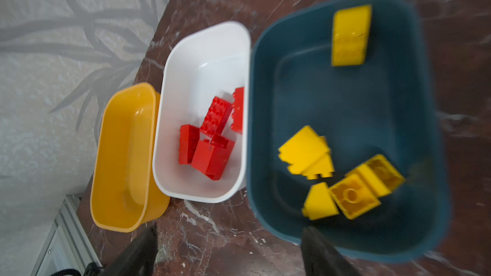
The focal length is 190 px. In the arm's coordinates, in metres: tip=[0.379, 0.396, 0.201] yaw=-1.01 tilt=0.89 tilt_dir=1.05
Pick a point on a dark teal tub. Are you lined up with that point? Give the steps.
Dark teal tub: at (344, 96)
Going straight down, the gripper lands at: (296, 205)
Error right in the picture: about 0.072 m
Error up in the picture: about 0.125 m
Picture right, in the arm's axes = (cos(yaw), sin(yaw)) = (cos(-1.01), sin(-1.01)) = (0.532, -0.847)
Picture up, in the arm's axes = (-sin(yaw), cos(yaw)) = (0.847, 0.532)
Move = error right * picture right + error up * picture up = 0.072 * (0.532, -0.847) + 0.125 * (0.847, 0.532) = (0.144, 0.006) m
New position = tip + move = (0.379, 0.396) + (0.144, 0.006) = (0.523, 0.402) m
Distance to move = sqrt(0.144^2 + 0.006^2) = 0.144 m
Lined up (within 0.02 m)? 0.144 >= 0.02, so no
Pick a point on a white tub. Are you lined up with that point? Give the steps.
White tub: at (206, 52)
Going straight down, the gripper lands at: (296, 205)
Error right in the picture: about -0.127 m
Error up in the picture: about 0.244 m
Picture right, in the arm's axes = (cos(yaw), sin(yaw)) = (cos(-1.01), sin(-1.01)) = (0.532, -0.847)
Picture up, in the arm's axes = (-sin(yaw), cos(yaw)) = (0.847, 0.532)
Move = error right * picture right + error up * picture up = -0.127 * (0.532, -0.847) + 0.244 * (0.847, 0.532) = (0.139, 0.237) m
New position = tip + move = (0.379, 0.396) + (0.139, 0.237) = (0.518, 0.633) m
Distance to move = sqrt(0.139^2 + 0.237^2) = 0.275 m
Lined up (within 0.02 m)? 0.275 >= 0.02, so no
